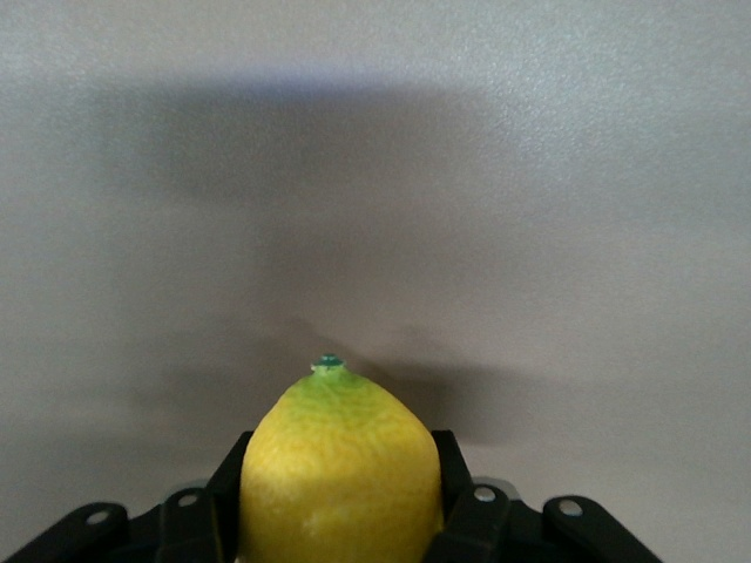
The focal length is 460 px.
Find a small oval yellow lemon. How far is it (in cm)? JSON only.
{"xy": [340, 483], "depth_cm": 10.3}
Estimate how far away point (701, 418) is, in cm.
15.0
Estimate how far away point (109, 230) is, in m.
0.14
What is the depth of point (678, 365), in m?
0.14
